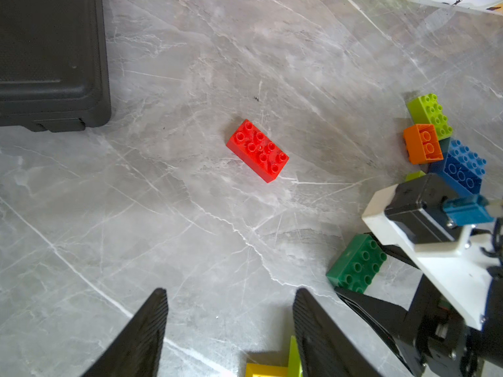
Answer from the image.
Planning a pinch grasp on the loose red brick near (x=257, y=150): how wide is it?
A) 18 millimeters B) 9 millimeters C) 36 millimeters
C) 36 millimeters

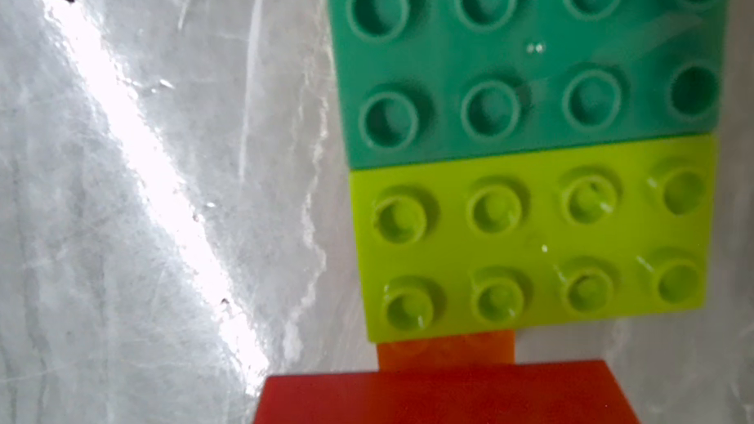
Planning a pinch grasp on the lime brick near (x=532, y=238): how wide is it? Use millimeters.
31 millimeters

